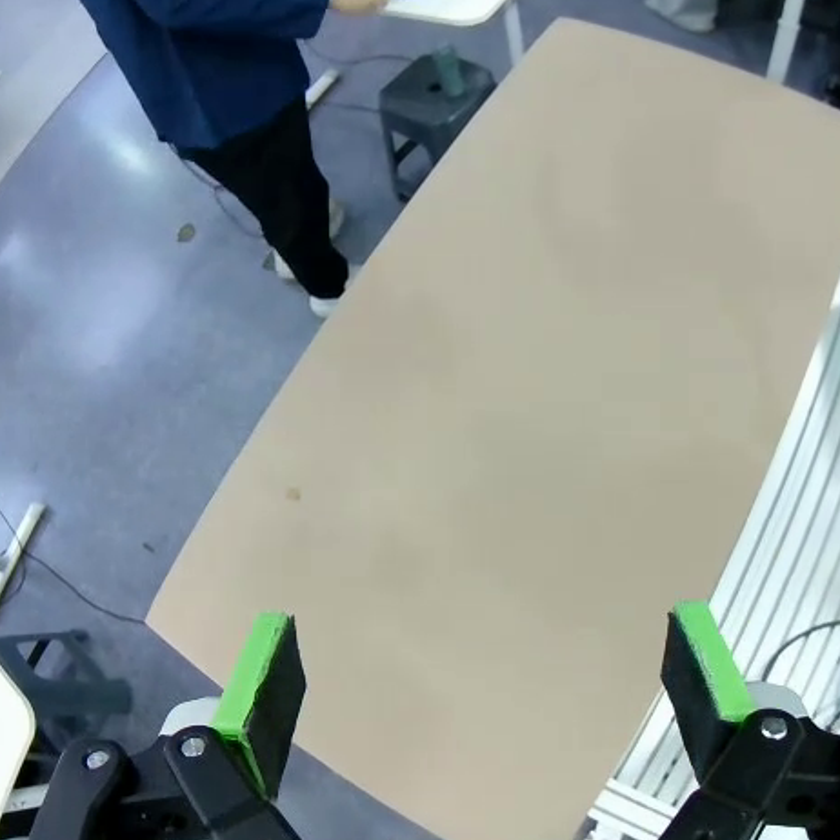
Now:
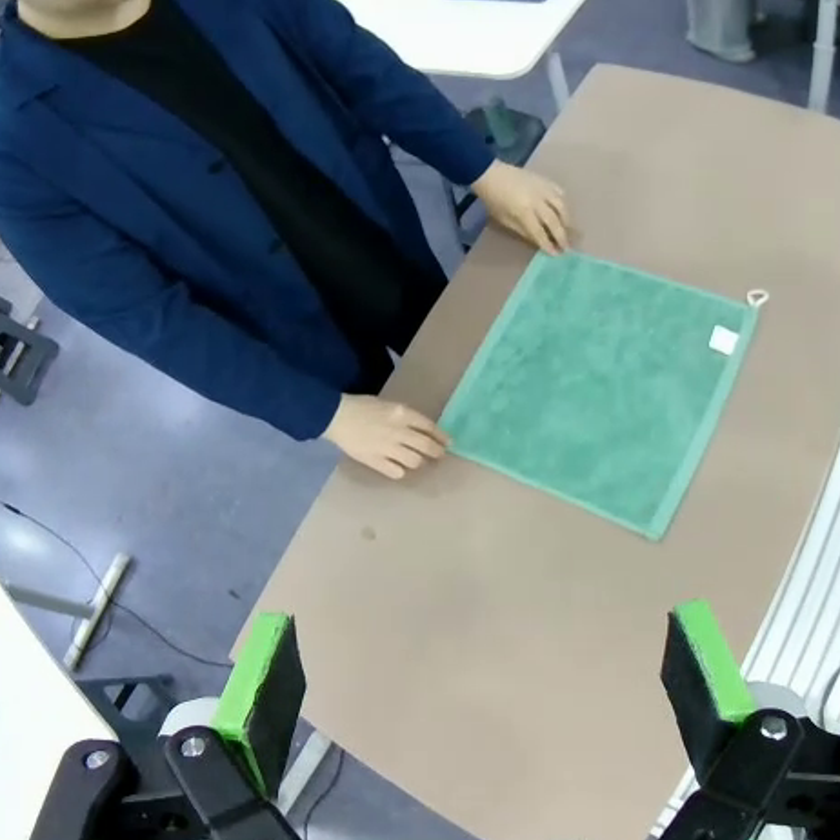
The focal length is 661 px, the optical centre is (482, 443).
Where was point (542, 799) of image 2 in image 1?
[476, 780]
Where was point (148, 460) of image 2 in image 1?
[64, 407]
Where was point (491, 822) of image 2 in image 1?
[423, 804]
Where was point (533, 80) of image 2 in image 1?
[489, 30]
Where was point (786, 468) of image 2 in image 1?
[736, 446]
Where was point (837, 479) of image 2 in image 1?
[782, 458]
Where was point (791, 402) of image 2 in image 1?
[744, 378]
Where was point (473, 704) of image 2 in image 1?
[403, 680]
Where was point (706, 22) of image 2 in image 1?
out of view
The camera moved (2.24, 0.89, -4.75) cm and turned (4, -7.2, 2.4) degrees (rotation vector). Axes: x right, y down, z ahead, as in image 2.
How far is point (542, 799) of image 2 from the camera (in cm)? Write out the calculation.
Match in image 1: (476, 780)
Lens distortion: too large to triangulate
Depth ≈ 68.8 cm
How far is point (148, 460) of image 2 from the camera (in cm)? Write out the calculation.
Match in image 1: (64, 407)
Lens distortion: too large to triangulate
Depth ≈ 222.4 cm
